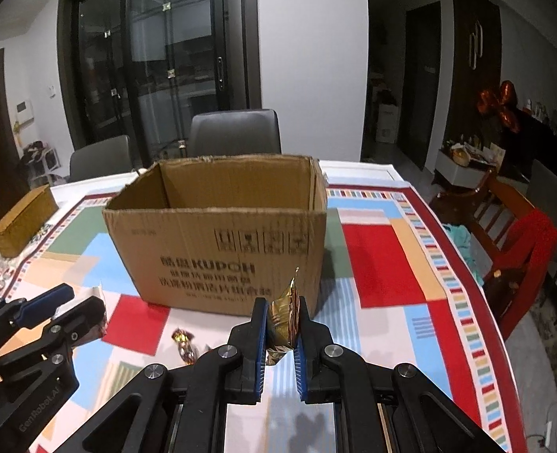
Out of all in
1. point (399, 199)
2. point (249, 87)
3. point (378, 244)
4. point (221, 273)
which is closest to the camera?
point (221, 273)

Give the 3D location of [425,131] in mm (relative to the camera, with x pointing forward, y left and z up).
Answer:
(2255, -1667, 1099)

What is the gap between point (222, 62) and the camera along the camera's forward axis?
1.158 meters

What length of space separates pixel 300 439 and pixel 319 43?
1444mm

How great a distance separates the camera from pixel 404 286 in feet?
0.999

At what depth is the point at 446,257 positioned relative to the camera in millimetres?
342

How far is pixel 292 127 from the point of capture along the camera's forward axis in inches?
51.26

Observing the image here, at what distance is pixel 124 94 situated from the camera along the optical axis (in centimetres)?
128.2

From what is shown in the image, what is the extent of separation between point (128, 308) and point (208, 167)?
0.230 m

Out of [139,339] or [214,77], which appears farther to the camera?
[214,77]

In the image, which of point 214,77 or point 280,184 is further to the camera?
point 214,77

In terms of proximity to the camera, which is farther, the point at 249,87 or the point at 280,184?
the point at 249,87

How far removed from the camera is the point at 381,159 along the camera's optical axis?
8.606ft

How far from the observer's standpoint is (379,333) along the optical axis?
251 mm

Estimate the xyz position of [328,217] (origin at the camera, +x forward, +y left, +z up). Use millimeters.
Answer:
(445, -93, 16)

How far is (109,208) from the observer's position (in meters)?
0.216

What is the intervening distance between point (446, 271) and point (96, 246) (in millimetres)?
648

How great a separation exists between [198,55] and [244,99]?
16.67 inches

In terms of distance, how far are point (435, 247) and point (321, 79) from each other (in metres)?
1.120

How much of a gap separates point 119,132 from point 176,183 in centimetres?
169.2

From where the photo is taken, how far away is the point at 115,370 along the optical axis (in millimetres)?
207

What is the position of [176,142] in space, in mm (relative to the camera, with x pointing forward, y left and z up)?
(1510, 704, 587)

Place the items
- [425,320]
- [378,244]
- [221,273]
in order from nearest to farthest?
[221,273] < [425,320] < [378,244]
